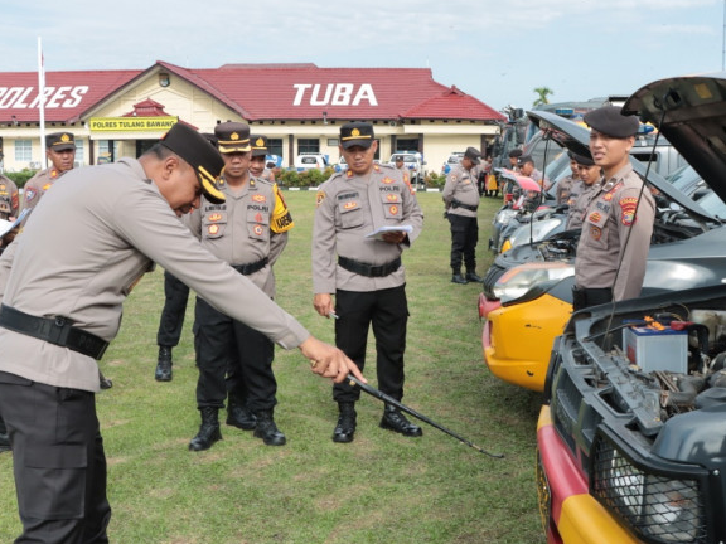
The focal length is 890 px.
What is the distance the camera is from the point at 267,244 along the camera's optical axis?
5.72 m

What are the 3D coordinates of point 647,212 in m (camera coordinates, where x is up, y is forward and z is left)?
(0.30, 4.45, -1.44)

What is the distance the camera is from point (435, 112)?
136 ft

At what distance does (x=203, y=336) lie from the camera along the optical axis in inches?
216

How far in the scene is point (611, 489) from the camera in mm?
2432

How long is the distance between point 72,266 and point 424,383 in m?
4.12

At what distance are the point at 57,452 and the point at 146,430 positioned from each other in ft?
9.18

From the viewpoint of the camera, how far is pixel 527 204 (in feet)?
39.7

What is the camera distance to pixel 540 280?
598cm

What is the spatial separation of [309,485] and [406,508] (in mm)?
621

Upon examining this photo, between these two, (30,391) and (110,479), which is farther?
(110,479)

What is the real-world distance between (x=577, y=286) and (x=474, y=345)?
120 inches

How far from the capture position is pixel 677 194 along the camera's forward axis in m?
5.21

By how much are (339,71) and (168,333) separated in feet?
130

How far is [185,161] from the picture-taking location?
3.05m

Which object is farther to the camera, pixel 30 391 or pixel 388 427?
pixel 388 427

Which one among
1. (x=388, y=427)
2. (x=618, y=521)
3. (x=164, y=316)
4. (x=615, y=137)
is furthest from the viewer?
(x=164, y=316)

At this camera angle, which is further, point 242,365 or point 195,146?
point 242,365

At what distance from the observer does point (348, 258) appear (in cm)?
551

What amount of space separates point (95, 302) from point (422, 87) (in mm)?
41455

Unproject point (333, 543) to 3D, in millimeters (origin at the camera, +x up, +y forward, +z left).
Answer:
(-1220, 3979, 133)

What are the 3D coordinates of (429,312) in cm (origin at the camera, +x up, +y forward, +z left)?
(-45, 964, -72)

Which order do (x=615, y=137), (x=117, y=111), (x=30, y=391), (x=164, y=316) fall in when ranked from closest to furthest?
(x=30, y=391), (x=615, y=137), (x=164, y=316), (x=117, y=111)
